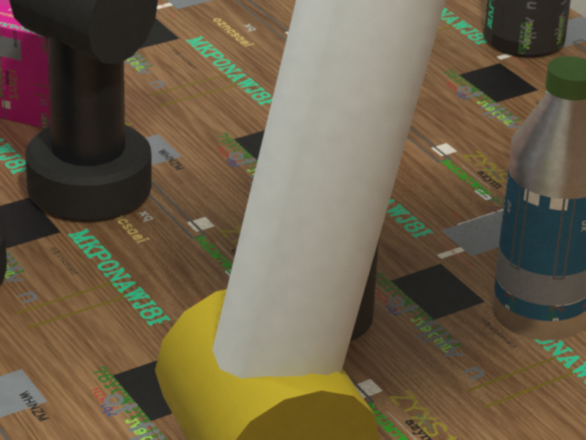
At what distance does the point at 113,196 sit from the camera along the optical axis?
1.248 m

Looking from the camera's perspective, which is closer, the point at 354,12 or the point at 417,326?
the point at 354,12

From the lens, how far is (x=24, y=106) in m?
1.352

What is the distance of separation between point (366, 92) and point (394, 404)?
1.137 ft

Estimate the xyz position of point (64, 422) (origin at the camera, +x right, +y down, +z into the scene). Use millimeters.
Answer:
(-133, 117, 1082)

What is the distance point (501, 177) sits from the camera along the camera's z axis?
1.322 metres

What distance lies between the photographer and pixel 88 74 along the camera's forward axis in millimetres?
1211

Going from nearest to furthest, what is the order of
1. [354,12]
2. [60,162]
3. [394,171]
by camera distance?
[354,12], [394,171], [60,162]

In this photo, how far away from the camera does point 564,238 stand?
3.681ft

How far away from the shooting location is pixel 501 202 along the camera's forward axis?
1296 mm

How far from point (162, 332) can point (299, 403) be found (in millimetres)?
305

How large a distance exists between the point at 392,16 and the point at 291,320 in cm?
15.7

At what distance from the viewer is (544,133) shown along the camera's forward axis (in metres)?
1.099

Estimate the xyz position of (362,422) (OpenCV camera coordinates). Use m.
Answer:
(0.033, 0.097, 0.887)

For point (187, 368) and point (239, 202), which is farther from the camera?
point (239, 202)

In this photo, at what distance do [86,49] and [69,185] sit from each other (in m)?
0.104

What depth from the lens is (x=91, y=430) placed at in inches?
42.39
